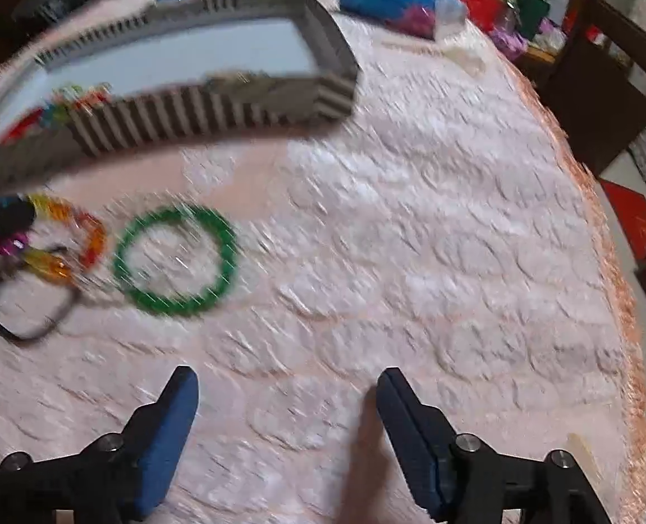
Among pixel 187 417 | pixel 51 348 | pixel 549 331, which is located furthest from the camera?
pixel 549 331

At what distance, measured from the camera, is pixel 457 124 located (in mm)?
217

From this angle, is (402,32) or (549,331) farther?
(402,32)

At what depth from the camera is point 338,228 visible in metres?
0.16

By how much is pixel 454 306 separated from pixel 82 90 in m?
0.32

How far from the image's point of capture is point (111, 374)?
0.12 meters

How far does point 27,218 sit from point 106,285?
78mm

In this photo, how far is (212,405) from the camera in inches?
4.53

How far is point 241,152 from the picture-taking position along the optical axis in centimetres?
18.6

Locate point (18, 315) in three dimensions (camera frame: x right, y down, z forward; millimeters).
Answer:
(-155, 25, 125)

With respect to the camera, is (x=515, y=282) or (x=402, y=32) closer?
(x=515, y=282)

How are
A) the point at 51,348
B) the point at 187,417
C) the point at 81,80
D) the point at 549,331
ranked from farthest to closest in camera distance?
the point at 81,80 → the point at 549,331 → the point at 51,348 → the point at 187,417

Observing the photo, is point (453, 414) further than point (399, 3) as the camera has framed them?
No

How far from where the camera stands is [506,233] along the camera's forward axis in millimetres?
168

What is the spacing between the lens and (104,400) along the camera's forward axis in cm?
11.0

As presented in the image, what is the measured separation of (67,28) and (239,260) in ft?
2.17

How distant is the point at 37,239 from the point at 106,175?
0.06 m

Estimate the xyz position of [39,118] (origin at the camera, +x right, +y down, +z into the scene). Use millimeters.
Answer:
(-240, -134, 206)

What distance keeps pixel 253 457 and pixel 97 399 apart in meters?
0.07

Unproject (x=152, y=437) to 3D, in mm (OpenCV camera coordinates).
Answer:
(-42, 44, 70)

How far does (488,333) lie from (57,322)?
197 mm

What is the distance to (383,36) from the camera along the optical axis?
0.991ft

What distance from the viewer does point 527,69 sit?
135.3 cm
